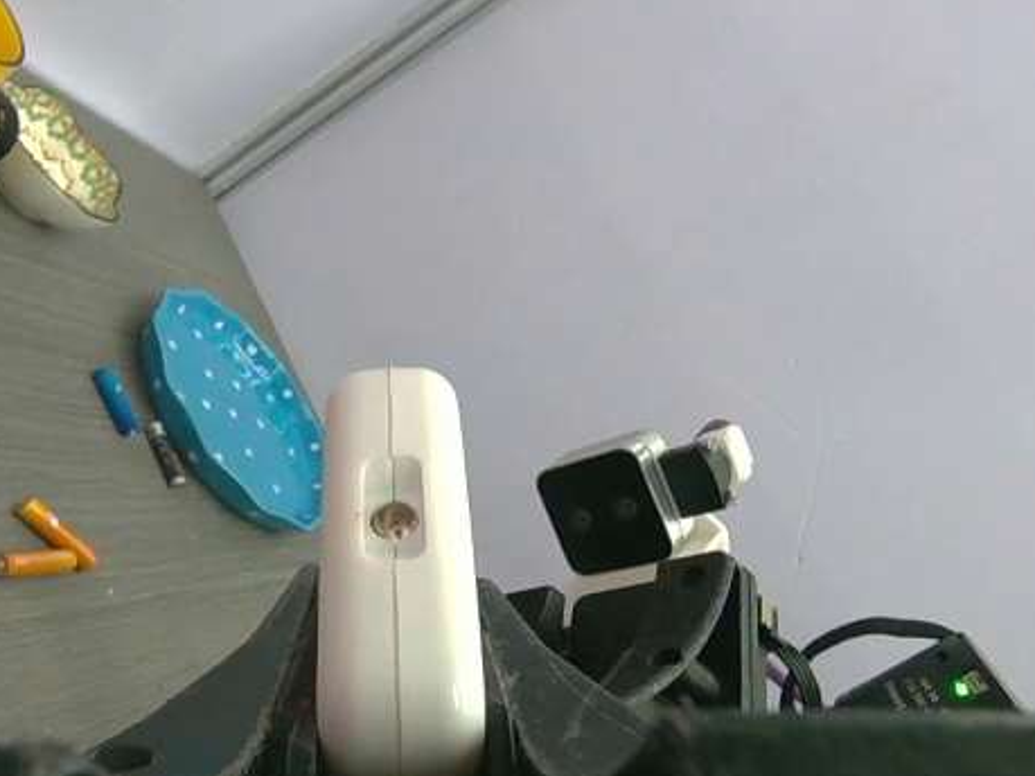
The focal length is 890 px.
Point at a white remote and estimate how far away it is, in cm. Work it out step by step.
Location: (402, 666)
Opposite edges: (319, 677), (481, 677)
Size in pixels = 481 - 319 = 162 px
True size ~ 1.6 cm
Distance = focal length * true size / size in pixels = 890 * 1.6 / 162 = 8.8 cm
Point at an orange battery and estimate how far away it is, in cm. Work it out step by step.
Location: (37, 513)
Opposite edges: (24, 503), (90, 565)
Size in pixels = sqrt((90 - 24)**2 + (565 - 503)**2) = 91 px
True size ~ 4.1 cm
Distance = focal length * true size / size in pixels = 890 * 4.1 / 91 = 40.1 cm
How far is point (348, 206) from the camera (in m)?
0.856
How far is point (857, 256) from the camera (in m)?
0.713
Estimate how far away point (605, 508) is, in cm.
30.3
